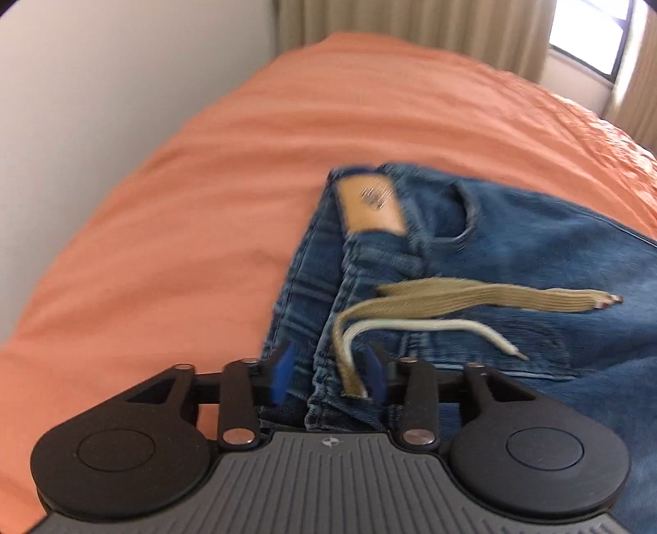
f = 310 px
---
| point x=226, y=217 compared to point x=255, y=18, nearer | Point x=226, y=217. |
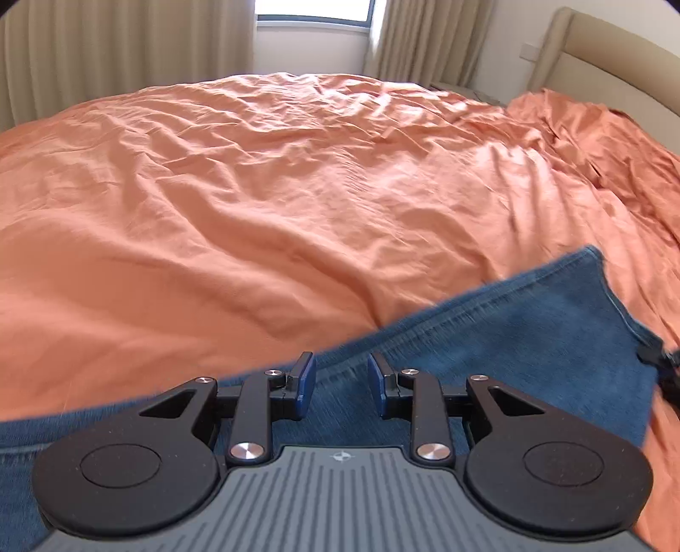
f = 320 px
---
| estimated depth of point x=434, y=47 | 119.6 cm. |
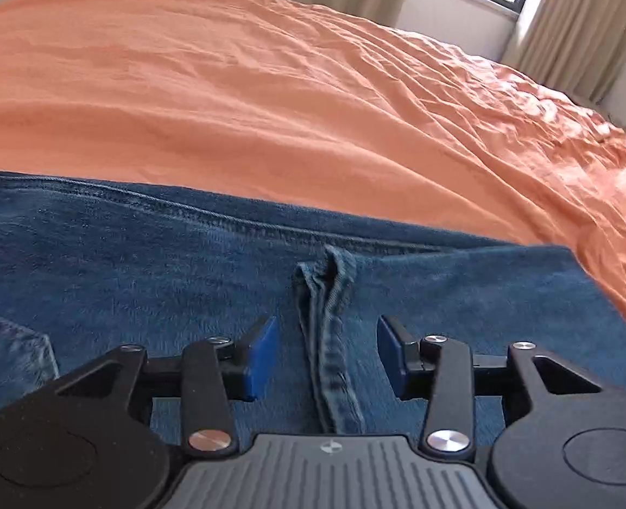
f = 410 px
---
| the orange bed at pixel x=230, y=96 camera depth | 37.8 cm. |
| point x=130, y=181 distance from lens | 25.0 cm. |
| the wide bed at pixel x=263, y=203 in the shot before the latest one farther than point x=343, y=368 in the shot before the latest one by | 9.7 cm. |
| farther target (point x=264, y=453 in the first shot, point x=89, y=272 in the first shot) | Point x=89, y=272 in the first shot. |
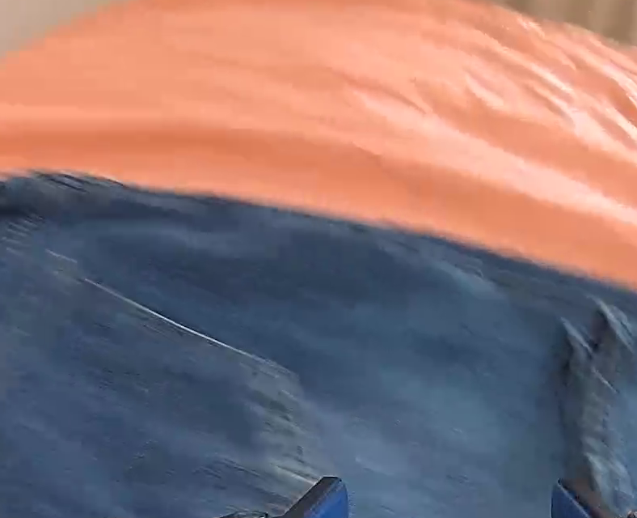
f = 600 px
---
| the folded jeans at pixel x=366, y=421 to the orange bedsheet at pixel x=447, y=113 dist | 35.3 cm. |
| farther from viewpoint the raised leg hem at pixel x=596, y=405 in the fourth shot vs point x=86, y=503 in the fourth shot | The raised leg hem at pixel x=596, y=405 in the fourth shot. |
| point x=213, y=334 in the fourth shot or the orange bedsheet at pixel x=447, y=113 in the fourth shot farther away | The orange bedsheet at pixel x=447, y=113 in the fourth shot. |
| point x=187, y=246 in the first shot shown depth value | 22.2 cm. |
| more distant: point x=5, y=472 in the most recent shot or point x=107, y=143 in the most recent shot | Point x=107, y=143 in the most recent shot. |
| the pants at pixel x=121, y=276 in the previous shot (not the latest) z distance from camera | 19.6 cm. |
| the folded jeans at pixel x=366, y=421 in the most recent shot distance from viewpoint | 23.0 cm. |
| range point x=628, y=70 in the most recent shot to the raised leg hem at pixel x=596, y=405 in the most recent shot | 67.8 cm. |
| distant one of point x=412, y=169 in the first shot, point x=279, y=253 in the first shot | Point x=412, y=169 in the first shot. |
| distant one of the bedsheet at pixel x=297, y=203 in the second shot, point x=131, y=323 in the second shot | The bedsheet at pixel x=297, y=203 in the second shot. |
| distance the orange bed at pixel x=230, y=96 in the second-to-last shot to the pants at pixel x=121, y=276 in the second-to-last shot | 24.8 cm. |
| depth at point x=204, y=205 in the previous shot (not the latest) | 24.6 cm. |
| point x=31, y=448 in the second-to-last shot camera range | 5.2 cm. |
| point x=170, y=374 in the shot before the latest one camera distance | 9.0 cm. |
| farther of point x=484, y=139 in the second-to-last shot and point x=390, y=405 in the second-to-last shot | Point x=484, y=139 in the second-to-last shot. |
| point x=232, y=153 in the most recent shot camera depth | 40.4 cm. |
